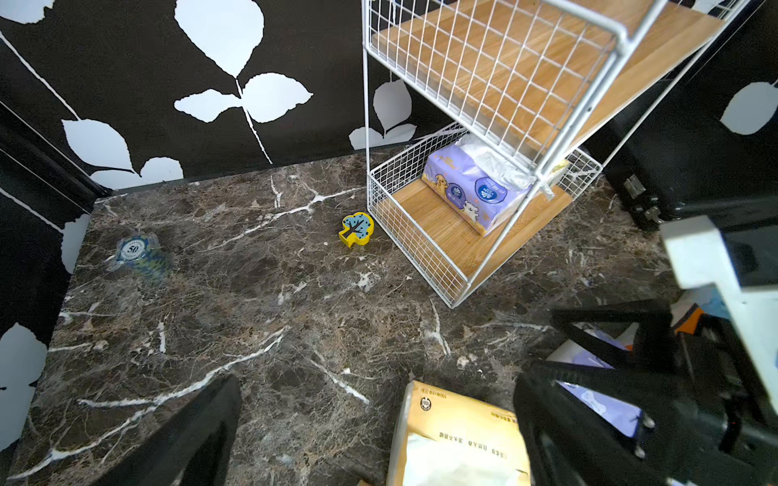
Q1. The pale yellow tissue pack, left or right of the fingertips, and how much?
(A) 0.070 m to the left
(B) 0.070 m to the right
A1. (B)

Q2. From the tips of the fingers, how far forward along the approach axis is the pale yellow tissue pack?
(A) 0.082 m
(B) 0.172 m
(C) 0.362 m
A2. (A)

